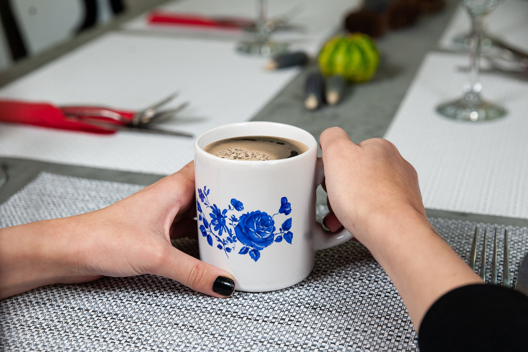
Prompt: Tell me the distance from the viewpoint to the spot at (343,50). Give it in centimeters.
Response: Around 99.7 centimeters.

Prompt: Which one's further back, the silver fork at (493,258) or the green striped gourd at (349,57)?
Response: The green striped gourd is farther.

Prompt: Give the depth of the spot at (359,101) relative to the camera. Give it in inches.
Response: It's roughly 37.7 inches from the lens.

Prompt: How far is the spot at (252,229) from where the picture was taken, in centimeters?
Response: Depth: 51.5 centimeters.

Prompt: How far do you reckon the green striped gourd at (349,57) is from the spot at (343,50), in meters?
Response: About 0.013 meters, straight-line.

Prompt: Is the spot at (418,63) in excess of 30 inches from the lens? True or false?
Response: True

